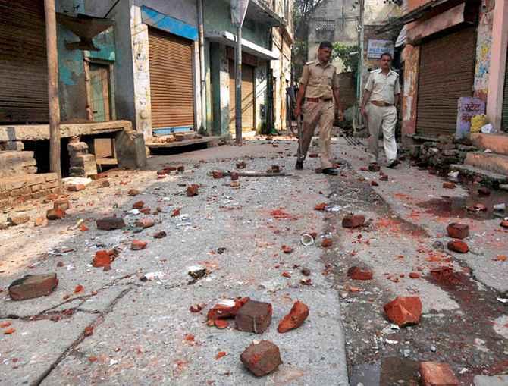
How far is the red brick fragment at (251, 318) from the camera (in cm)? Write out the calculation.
Opposite edges: (234, 316), (272, 316)
Real size ≈ 17.2 cm
Apparent size = 272 - 234 = 38 px
Focal length ≈ 430 px
Depth = focal length × real size / apparent size = 430 × 17.2 / 38 = 194.6 cm
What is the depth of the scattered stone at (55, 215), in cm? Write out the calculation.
Opposite edges: (46, 214), (65, 214)
Real size ≈ 18.5 cm
Apparent size = 65 - 46 = 19 px
Depth = focal length × real size / apparent size = 430 × 18.5 / 19 = 418.7 cm
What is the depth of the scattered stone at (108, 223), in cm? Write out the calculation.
Opposite edges: (96, 224), (124, 221)
Real size ≈ 24.8 cm
Apparent size = √((124 - 96)² + (224 - 221)²) = 28 px
Depth = focal length × real size / apparent size = 430 × 24.8 / 28 = 380.9 cm
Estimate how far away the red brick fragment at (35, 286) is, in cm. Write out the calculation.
Opposite edges: (7, 289), (58, 281)
Real size ≈ 28.8 cm
Apparent size = √((58 - 7)² + (289 - 281)²) = 52 px
Depth = focal length × real size / apparent size = 430 × 28.8 / 52 = 238.2 cm
